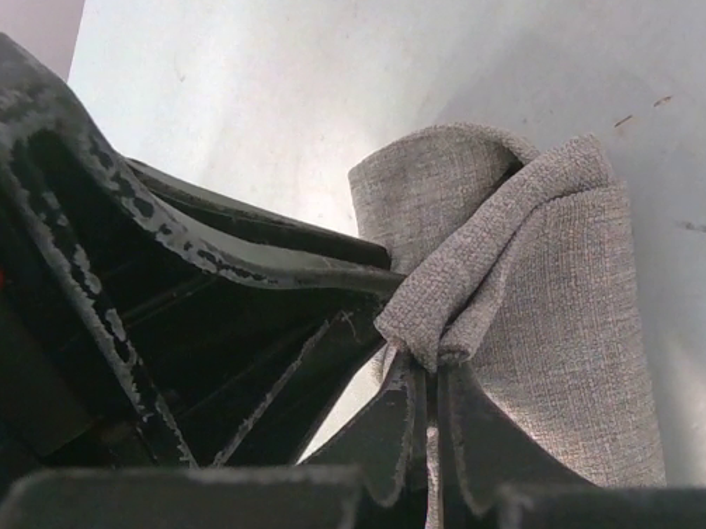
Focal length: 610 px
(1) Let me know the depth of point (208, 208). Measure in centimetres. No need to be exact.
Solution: About 14 cm from the camera.
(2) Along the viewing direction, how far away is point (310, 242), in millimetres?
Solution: Roughly 157 mm from the viewpoint.
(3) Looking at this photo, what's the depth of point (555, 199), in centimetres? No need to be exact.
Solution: Approximately 14 cm.
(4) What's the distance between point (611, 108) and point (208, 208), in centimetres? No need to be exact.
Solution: Estimated: 11 cm.
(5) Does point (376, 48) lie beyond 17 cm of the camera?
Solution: yes
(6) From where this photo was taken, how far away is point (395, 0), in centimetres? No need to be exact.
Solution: Its depth is about 21 cm.
